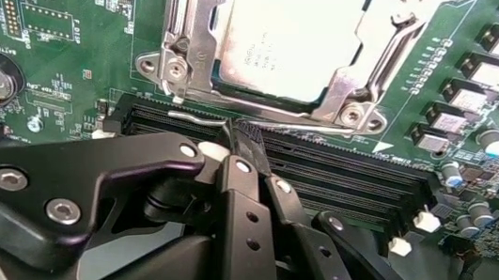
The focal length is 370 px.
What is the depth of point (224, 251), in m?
0.080
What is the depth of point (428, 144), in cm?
14.4
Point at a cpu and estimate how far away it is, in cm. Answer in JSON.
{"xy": [298, 28], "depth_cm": 12.1}
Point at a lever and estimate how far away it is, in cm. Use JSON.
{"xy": [191, 116], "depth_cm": 15.6}
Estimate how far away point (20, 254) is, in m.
0.070
